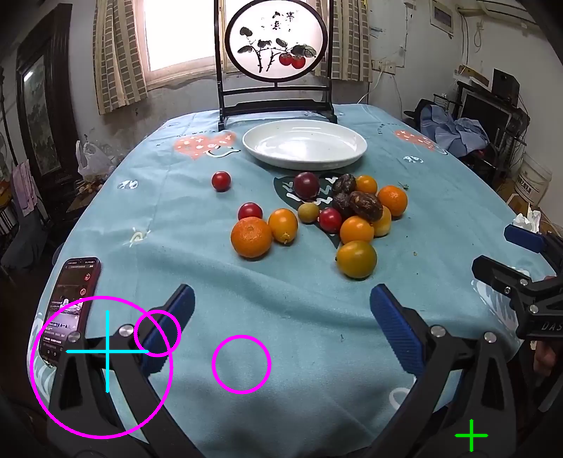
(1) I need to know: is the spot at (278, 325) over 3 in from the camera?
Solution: Yes
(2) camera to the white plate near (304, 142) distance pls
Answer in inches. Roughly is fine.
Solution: 18 in.
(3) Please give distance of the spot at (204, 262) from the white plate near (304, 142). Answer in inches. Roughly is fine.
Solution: About 14 in apart.
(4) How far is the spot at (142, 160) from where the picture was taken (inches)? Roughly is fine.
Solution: Its depth is about 16 in.
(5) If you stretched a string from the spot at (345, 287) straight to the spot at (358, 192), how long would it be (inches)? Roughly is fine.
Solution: I get 4 in.
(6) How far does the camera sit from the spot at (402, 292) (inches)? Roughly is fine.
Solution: I'd say 8 in.
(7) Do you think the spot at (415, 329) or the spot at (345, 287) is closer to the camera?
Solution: Going with the spot at (415, 329).
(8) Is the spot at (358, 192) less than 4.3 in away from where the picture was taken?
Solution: No
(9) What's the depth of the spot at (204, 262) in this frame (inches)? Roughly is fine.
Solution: Estimated at 8 in.
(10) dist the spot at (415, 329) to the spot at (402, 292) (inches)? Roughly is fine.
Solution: 6 in
